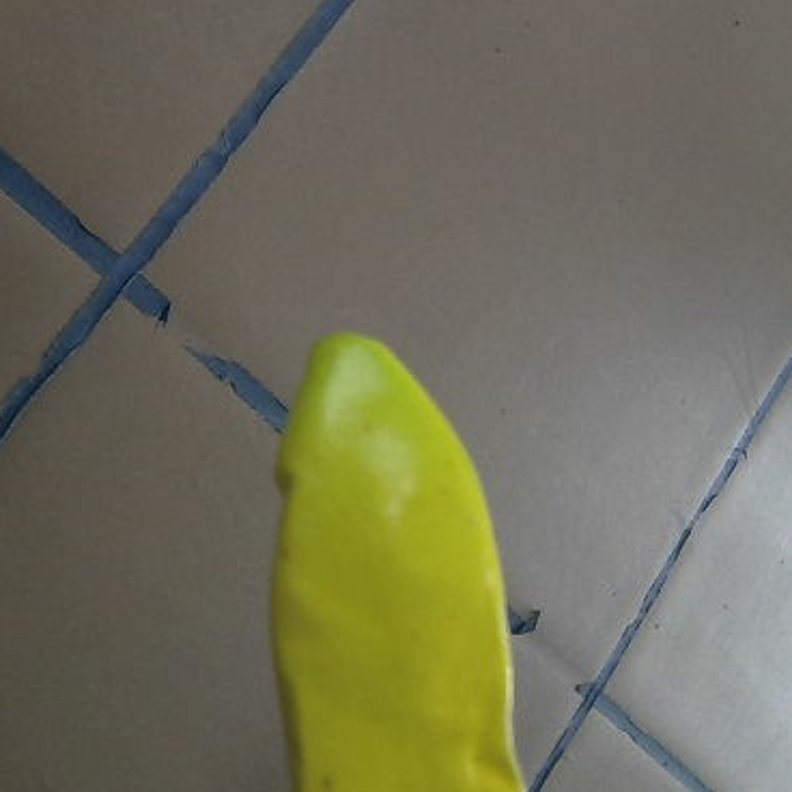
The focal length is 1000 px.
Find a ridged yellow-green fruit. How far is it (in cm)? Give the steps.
Location: (390, 618)
Opposite edges: (274, 605), (500, 578)
Span in the image = √((500 - 274)² + (605 - 578)²) = 228 px
Real span ≈ 3.4 cm
Depth = focal length · real span / span in the image = 1000 · 3.4 / 228 = 14.9 cm
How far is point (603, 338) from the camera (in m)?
0.521
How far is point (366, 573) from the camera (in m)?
0.145
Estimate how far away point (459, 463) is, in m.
0.157
